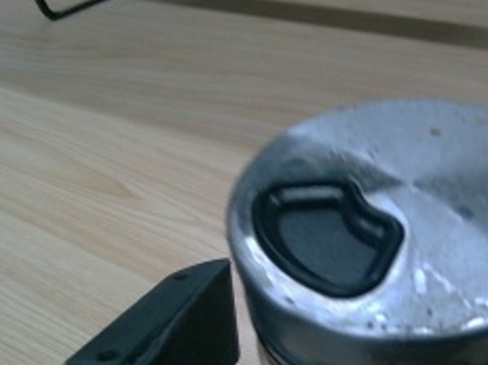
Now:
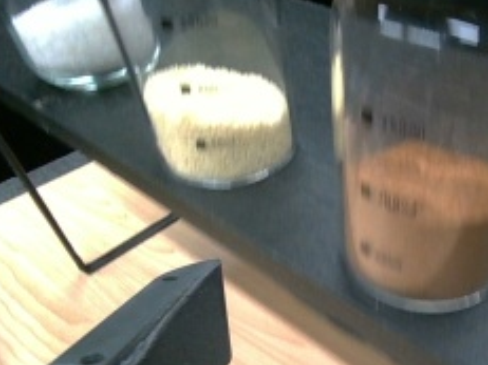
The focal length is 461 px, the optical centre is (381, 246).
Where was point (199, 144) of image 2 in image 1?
out of view
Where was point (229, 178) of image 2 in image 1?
out of view
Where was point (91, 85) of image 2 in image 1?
out of view
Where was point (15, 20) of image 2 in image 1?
out of view
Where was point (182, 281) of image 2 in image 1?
on the gripper
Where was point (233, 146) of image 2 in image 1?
out of view
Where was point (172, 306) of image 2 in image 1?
on the gripper
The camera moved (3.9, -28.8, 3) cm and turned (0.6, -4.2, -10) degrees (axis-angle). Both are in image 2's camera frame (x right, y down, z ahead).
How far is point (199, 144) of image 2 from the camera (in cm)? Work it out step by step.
In image 1: out of view, so can't triangulate
Depth by eye ≈ 18.0 cm
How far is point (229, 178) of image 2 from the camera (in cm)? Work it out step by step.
In image 1: out of view, so can't triangulate
Depth by eye ≈ 18.8 cm
